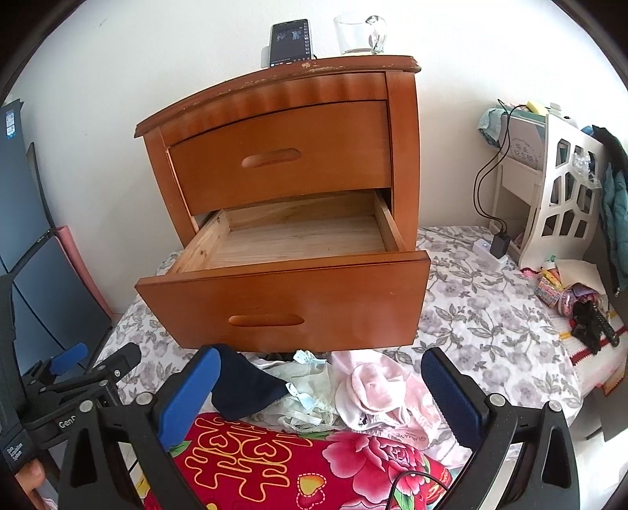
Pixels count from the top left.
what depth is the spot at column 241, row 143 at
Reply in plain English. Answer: The range from the camera to the spot at column 241, row 143 is 33.1 centimetres.
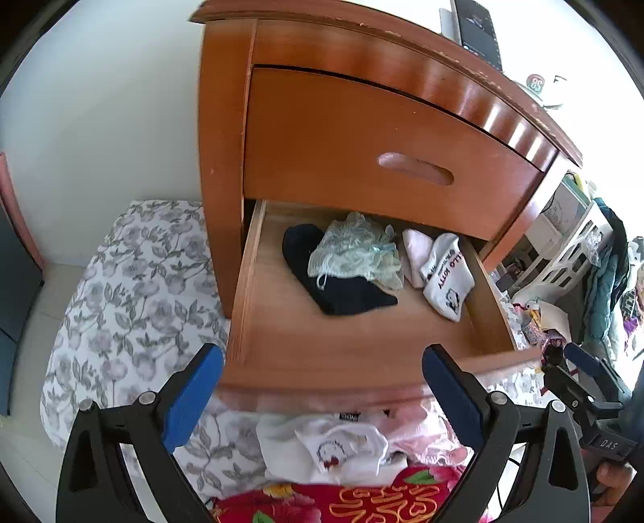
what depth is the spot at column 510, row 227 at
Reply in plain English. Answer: The range from the camera to the spot at column 510, row 227 is 29.3 centimetres.
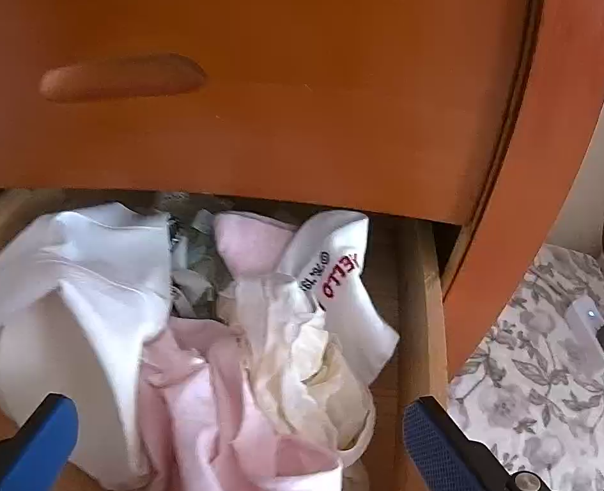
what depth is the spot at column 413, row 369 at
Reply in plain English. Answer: The range from the camera to the spot at column 413, row 369 is 22.0 centimetres.
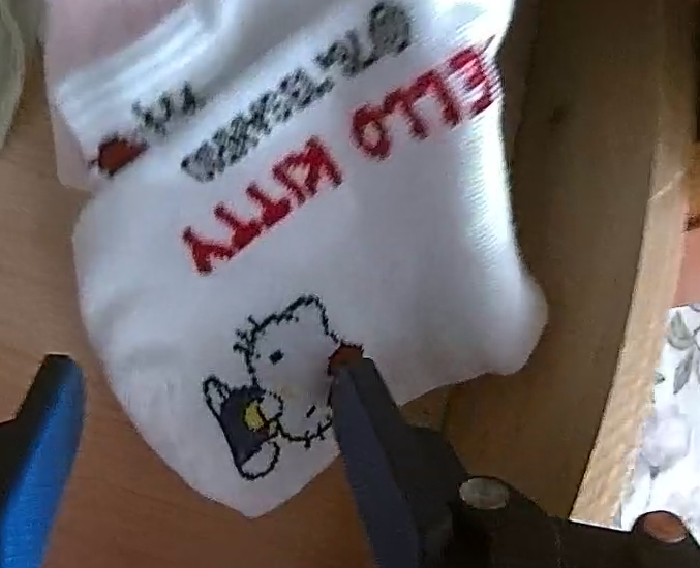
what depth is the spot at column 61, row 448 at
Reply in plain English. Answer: The range from the camera to the spot at column 61, row 448 is 9.7 centimetres.
